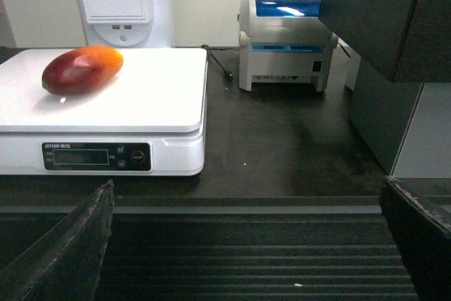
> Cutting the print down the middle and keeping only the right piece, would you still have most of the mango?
No
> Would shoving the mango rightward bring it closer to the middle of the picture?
Yes
